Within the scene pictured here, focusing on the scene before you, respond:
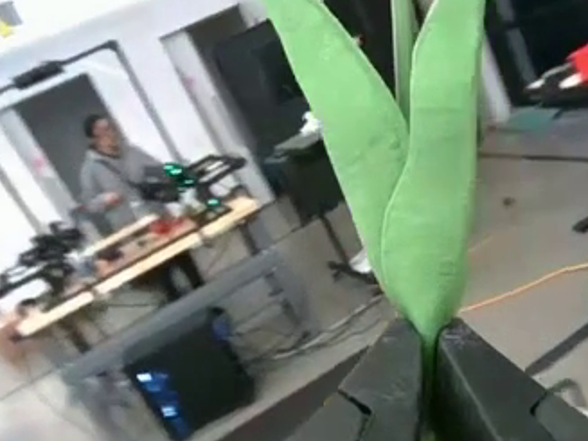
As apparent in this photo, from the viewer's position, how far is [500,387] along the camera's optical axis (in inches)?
2.85

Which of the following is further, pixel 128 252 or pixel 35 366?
pixel 35 366

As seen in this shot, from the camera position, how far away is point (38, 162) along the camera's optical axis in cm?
367.2

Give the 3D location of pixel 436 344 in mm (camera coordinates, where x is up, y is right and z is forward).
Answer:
(-20, 23, 93)

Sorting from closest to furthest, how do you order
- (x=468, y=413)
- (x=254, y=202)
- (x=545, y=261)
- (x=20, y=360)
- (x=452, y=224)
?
1. (x=468, y=413)
2. (x=452, y=224)
3. (x=545, y=261)
4. (x=254, y=202)
5. (x=20, y=360)

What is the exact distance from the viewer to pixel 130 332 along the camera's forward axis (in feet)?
9.774

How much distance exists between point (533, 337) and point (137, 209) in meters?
2.068

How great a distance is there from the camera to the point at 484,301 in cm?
268.8

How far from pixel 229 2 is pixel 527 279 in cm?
260.3

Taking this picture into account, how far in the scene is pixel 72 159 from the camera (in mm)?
3685

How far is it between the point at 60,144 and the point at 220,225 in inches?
51.77

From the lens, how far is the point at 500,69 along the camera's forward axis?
4740 millimetres

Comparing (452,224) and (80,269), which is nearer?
(452,224)

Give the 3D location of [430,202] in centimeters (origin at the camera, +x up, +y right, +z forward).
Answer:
(0.3, 2.4, 9.8)

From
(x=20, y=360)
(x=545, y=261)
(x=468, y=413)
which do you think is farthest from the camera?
(x=20, y=360)

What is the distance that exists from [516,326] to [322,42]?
2.513 meters

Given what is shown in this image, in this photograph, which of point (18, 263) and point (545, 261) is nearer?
point (545, 261)

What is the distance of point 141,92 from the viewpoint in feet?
12.421

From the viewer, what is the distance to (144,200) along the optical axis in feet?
10.567

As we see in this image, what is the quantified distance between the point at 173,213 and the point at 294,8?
3209mm

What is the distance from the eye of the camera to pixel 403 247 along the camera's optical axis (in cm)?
10.0

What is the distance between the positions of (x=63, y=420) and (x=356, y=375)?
3633mm

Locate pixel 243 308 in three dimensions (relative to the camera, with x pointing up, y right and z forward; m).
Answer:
(-0.505, -0.273, 3.363)
